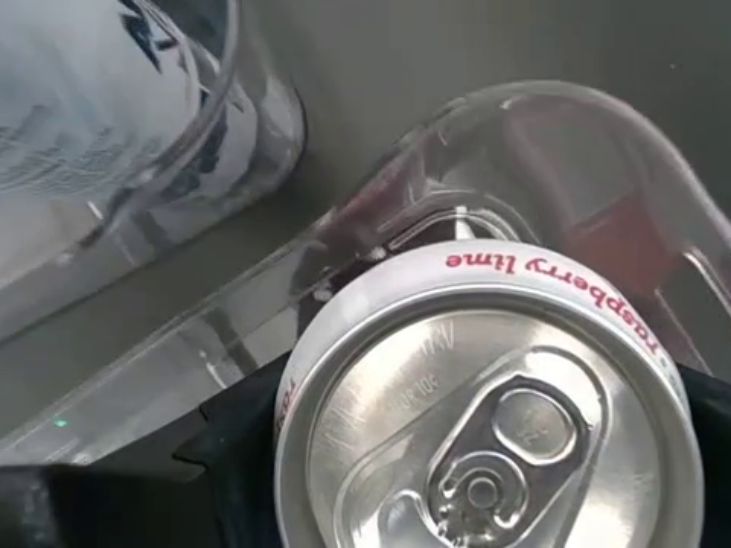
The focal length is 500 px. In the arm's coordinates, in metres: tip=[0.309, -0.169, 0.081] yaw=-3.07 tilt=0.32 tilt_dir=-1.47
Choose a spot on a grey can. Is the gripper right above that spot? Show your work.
Grey can: pixel (483, 423)
Spot straight below the gripper: (463, 362)
Offset right in the image ≈ 0.000 m
Offset up in the image ≈ -0.002 m
Image right, in the arm's axes = (cos(yaw), sin(yaw)) = (cos(-3.07), sin(-3.07)) = (-0.997, -0.072)
Image up, in the arm's axes = (-sin(yaw), cos(yaw)) = (0.072, -0.997)
Move = offset right × image right + offset up × image up = 0.000 × (-0.997, -0.072) + (-0.002) × (0.072, -0.997) = (0.000, 0.002) m
Goal = tip + move = (0.309, -0.169) + (0.000, 0.002) = (0.309, -0.167) m
Length of the move = √(0.000² + 0.002²) = 0.002 m
Lined up (within 0.02 m)? 0.002 < 0.02, so yes
